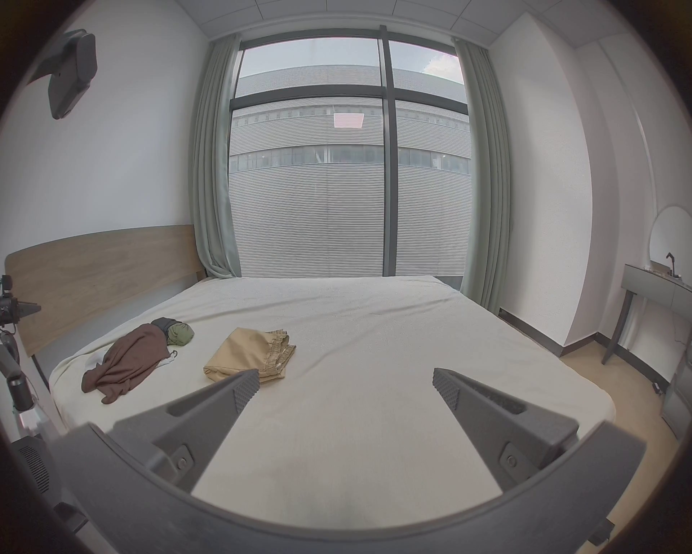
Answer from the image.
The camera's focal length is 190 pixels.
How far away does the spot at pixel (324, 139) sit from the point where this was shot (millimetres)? 1314 millimetres
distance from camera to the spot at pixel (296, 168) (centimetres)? 136.5 centimetres
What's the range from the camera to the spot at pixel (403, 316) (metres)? 0.817 metres
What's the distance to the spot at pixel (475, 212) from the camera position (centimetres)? 131.8 centimetres
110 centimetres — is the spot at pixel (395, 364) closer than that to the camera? Yes
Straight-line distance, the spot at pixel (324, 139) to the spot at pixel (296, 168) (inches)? 13.5 inches
